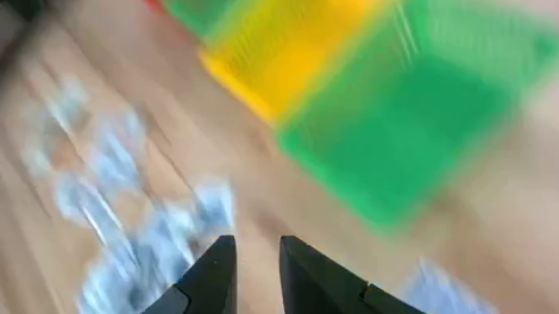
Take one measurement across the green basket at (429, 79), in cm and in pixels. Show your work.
Physical size ≈ 11.5 cm
Edge pixels: (361, 37), (480, 141)
Apparent size = √((480 − 361)² + (141 − 37)²) = 158 px
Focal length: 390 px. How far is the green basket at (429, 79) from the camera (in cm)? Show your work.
Depth = focal length × physical size / apparent size = 390 × 11.5 / 158 = 28.4 cm
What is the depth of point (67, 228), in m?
0.48
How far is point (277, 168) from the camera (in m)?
0.35
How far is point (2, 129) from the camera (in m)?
0.64
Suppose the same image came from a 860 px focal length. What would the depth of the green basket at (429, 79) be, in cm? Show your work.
Depth = focal length × physical size / apparent size = 860 × 11.5 / 158 = 62.6 cm
